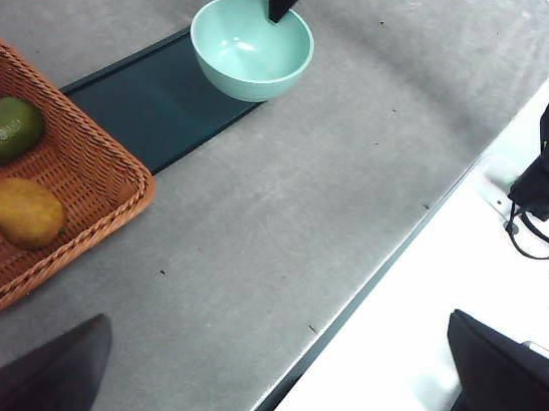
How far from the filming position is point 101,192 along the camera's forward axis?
1.546 feet

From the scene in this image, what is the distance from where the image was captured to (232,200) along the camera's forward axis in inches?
20.03

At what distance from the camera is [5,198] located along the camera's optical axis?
0.41 meters

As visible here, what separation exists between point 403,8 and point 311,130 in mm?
351

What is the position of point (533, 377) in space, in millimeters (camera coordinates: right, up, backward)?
(48, -32, -84)

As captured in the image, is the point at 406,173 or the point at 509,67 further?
the point at 509,67

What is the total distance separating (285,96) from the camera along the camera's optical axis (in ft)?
2.02

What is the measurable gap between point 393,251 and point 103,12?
1.681 ft

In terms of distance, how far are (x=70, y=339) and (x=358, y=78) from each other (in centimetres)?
62.0

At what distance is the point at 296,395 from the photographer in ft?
1.33

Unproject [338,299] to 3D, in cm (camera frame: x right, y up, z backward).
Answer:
(6.6, -9.6, -46.2)

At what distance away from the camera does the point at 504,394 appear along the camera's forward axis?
9.4 cm

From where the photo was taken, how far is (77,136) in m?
0.46

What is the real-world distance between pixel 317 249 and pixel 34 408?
1.352 feet

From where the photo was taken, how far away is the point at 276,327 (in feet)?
1.43

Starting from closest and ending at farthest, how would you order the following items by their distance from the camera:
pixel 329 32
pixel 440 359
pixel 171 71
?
pixel 440 359 < pixel 171 71 < pixel 329 32

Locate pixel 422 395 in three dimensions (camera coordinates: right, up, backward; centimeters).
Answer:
(13.7, -17.7, -42.1)

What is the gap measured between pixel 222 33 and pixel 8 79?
0.780 ft

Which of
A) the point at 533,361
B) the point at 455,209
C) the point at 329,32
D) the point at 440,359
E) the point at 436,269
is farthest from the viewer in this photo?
the point at 329,32

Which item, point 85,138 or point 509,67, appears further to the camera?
point 509,67

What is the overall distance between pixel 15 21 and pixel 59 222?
1.162 feet

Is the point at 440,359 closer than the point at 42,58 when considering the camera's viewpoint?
Yes

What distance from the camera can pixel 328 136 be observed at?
0.59 meters
